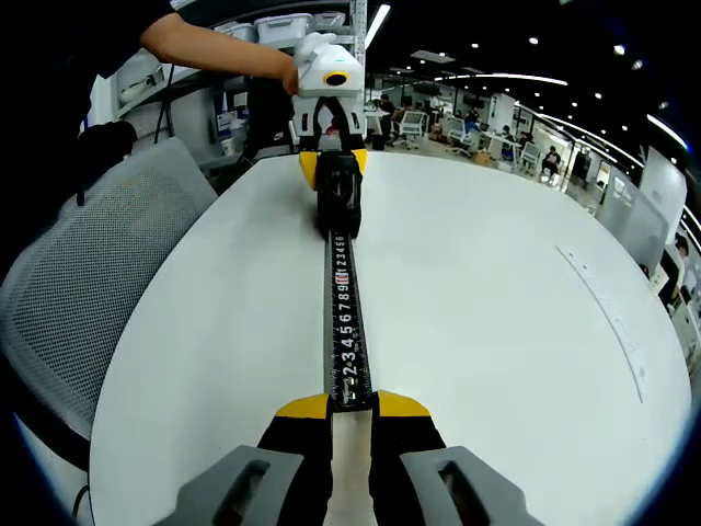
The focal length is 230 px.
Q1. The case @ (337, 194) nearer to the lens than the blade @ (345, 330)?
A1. No

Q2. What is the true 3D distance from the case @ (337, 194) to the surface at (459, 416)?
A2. 0.211 m

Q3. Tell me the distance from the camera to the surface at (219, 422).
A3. 0.107 m

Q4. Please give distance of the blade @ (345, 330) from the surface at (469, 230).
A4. 0.227 m

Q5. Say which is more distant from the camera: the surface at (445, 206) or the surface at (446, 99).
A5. The surface at (446, 99)

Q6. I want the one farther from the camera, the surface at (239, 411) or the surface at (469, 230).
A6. The surface at (469, 230)

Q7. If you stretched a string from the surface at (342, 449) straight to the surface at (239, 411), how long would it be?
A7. 0.067 m

